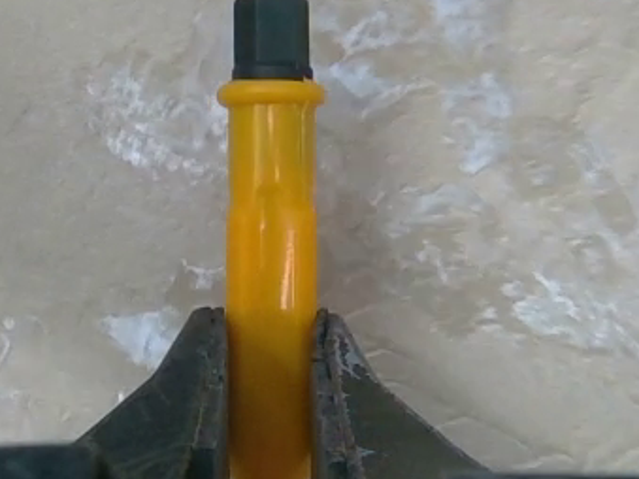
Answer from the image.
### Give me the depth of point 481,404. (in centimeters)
17.1 centimeters.

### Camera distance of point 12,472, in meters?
0.034 meters.

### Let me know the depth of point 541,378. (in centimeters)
17.1 centimeters.

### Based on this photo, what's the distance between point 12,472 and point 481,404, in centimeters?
14.7 centimeters.

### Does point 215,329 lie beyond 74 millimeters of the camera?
Yep.

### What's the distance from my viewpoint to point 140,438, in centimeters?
8.8 centimeters.

